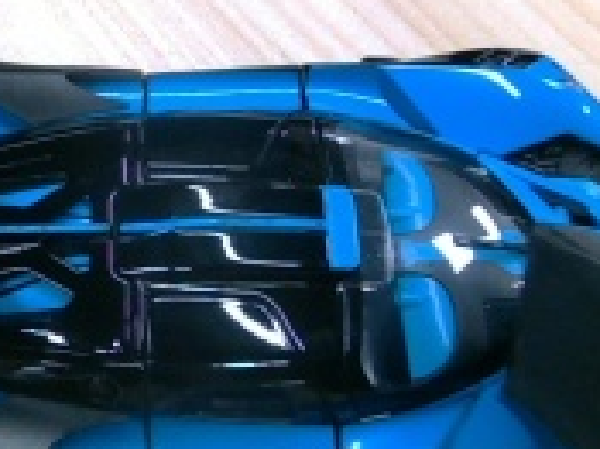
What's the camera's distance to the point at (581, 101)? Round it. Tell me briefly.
The point at (581, 101) is at a depth of 13cm.
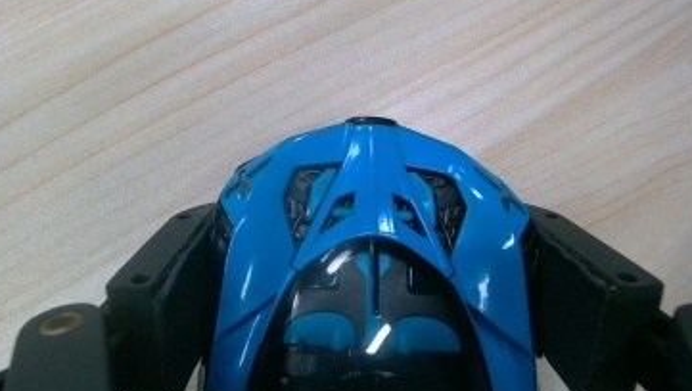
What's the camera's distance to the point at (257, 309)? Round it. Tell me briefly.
The point at (257, 309) is at a depth of 7cm.
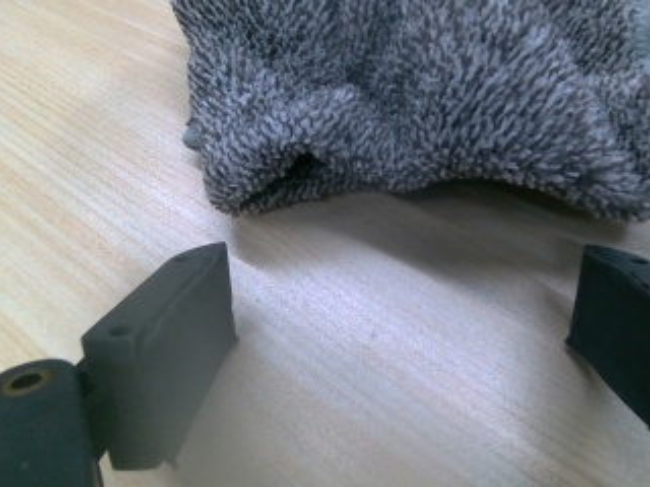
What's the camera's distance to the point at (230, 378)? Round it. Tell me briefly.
The point at (230, 378) is at a depth of 10cm.
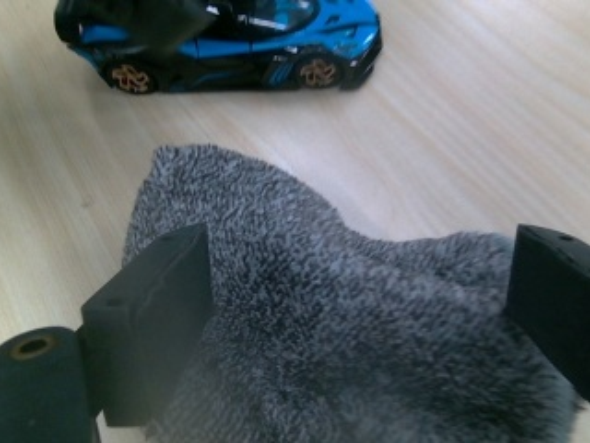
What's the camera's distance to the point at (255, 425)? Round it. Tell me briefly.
The point at (255, 425) is at a depth of 12cm.
